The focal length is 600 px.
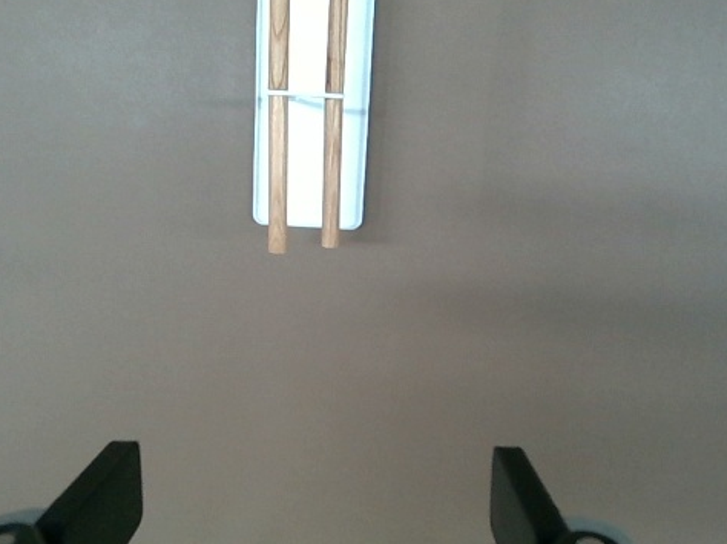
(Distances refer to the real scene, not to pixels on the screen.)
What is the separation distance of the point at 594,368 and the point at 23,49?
0.64 metres

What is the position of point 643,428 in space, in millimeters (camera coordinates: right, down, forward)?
(294, 164, 630)

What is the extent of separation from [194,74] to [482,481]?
510 mm

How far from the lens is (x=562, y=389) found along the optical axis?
2.035 feet

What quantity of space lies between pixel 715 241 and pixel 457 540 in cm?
41.3

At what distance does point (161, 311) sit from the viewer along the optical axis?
0.60 meters

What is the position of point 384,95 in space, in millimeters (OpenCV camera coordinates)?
(19, -165, 552)

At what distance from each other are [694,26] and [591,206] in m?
0.18

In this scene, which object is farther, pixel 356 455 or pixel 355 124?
pixel 356 455

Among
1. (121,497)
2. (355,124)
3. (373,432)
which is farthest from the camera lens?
(373,432)

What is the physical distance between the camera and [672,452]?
25.02 inches

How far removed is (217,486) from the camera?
649 millimetres

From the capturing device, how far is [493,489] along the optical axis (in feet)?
0.50

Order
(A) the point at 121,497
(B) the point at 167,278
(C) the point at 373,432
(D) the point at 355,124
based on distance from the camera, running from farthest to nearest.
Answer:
(C) the point at 373,432, (B) the point at 167,278, (D) the point at 355,124, (A) the point at 121,497

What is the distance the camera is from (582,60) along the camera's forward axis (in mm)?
544

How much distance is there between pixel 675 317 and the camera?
60.1 cm

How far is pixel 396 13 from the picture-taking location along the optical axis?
53.4cm

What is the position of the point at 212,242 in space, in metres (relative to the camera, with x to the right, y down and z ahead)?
(-0.150, -0.029, 0.586)

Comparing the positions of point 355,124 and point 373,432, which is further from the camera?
point 373,432

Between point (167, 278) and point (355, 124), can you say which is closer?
point (355, 124)

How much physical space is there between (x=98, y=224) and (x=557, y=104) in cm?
45.7

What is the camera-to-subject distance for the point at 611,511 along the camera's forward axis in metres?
0.65

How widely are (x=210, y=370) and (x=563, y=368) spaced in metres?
0.36
